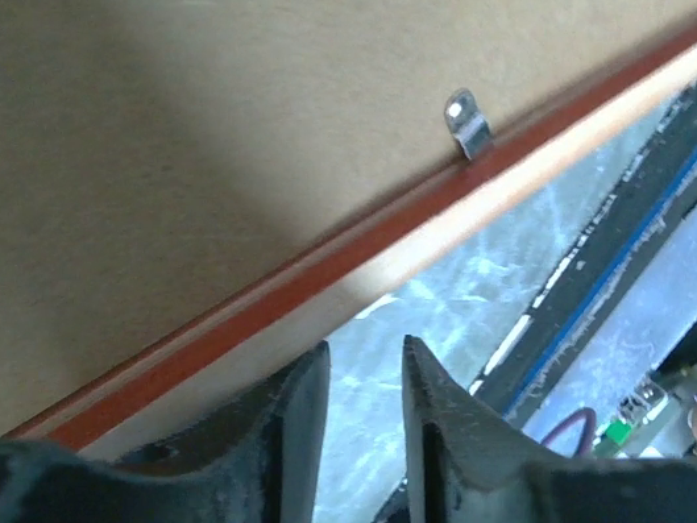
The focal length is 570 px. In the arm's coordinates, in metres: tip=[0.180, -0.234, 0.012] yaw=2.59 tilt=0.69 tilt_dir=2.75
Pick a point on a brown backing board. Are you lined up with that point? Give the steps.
Brown backing board: pixel (248, 336)
Where the gripper would land if lowered straight down: (339, 322)
Offset right in the image ≈ -0.029 m
Offset up in the image ≈ 0.030 m, after correcting for the viewing angle (in raw pixels, the point is below the landing spot)
Image right, in the arm's axes = (cos(yaw), sin(yaw)) = (cos(2.59), sin(2.59)) = (-0.852, 0.524)
Image up, in the arm's axes = (-sin(yaw), cos(yaw)) = (-0.524, -0.852)
Move = offset right · image right + offset up · image up = -0.029 · (-0.852, 0.524) + 0.030 · (-0.524, -0.852) = (0.009, -0.041) m
New position = tip + move = (0.180, -0.234) + (0.009, -0.041) = (0.189, -0.275) m
Distance to move = √(0.009² + (-0.041)²) = 0.042 m
Lined up (within 0.02 m)? 0.042 ≥ 0.02, so no
